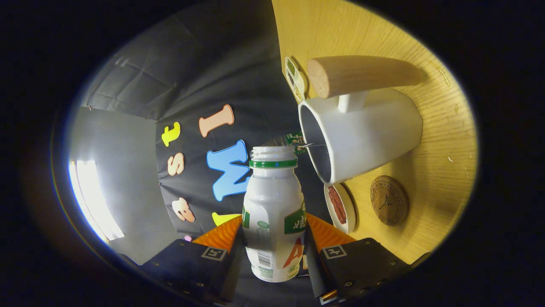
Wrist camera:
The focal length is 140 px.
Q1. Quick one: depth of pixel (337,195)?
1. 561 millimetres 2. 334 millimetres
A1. 2

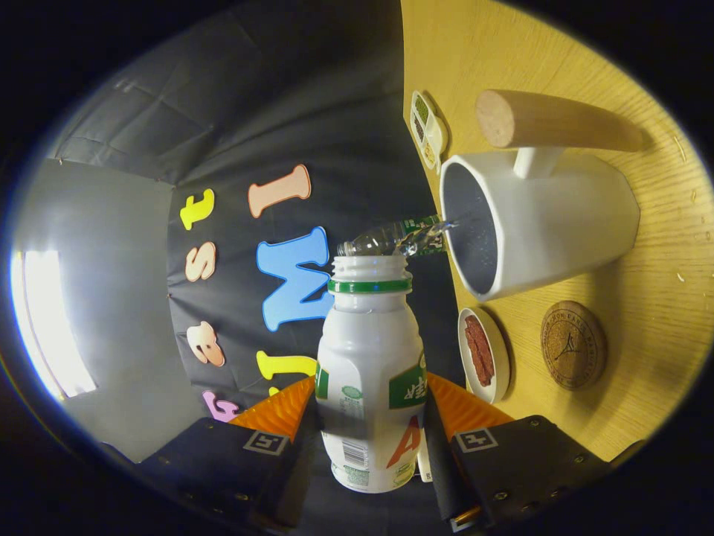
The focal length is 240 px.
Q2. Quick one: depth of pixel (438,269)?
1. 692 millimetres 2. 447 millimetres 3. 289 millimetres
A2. 1

